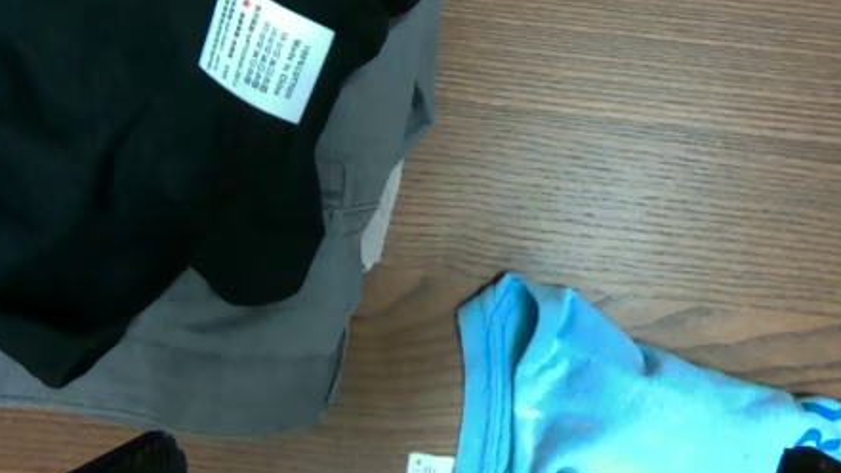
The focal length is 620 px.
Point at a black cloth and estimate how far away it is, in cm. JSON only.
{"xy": [81, 172], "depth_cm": 16.9}
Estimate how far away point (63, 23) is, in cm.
16.9
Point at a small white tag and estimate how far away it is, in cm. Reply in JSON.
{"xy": [266, 44], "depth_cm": 15.1}
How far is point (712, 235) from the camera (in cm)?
32.1
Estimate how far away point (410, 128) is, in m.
0.257
